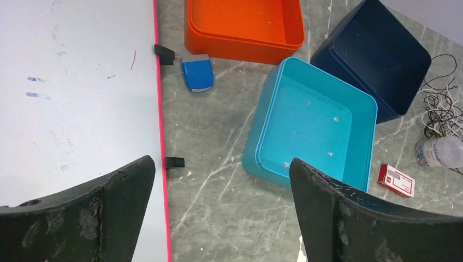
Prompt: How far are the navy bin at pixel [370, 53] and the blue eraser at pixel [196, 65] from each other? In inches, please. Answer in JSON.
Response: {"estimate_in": 15.1}

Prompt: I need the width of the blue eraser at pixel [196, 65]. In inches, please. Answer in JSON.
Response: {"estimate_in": 1.7}

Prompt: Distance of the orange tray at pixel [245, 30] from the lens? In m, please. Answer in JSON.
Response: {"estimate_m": 0.410}

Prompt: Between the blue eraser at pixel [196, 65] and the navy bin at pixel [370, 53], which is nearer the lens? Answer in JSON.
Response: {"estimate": "blue eraser"}

